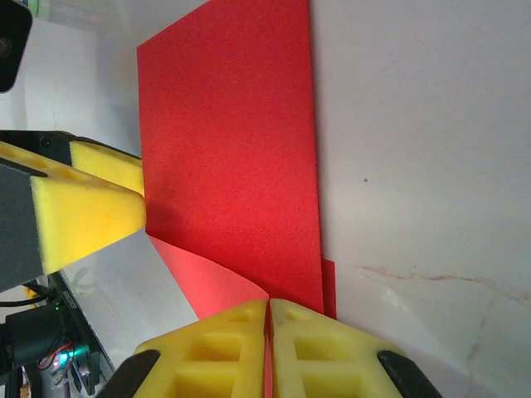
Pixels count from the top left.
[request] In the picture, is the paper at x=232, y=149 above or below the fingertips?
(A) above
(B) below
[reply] A
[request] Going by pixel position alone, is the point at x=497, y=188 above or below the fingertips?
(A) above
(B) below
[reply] A
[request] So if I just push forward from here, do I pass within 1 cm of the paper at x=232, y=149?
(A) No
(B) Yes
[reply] A
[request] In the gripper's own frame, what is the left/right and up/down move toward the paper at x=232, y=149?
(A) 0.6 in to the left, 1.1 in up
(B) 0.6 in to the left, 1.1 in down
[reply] A
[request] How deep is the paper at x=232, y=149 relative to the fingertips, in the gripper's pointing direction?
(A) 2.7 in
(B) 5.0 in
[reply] A
